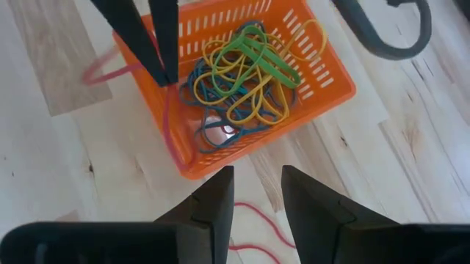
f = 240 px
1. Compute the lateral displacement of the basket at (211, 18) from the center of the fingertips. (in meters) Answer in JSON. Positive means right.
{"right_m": -0.031}
